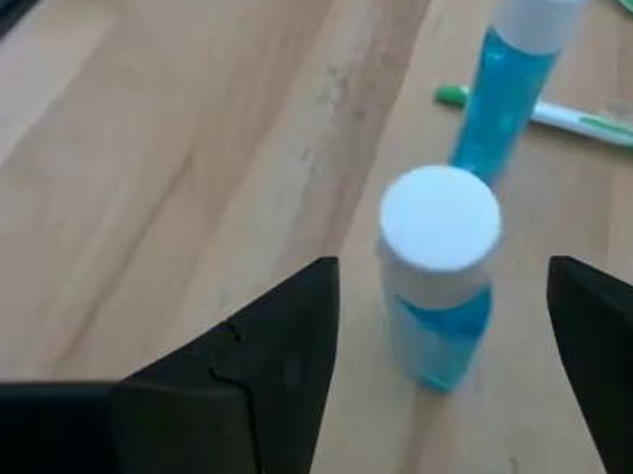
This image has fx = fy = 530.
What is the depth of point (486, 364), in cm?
16.9
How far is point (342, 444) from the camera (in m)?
0.155
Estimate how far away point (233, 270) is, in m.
0.182
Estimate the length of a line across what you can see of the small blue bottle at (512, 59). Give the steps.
Actual size ≈ 2.1 cm
Endpoints: (483, 46), (548, 76)
Size in pixels = √((548 - 483)² + (76 - 46)²) = 72 px
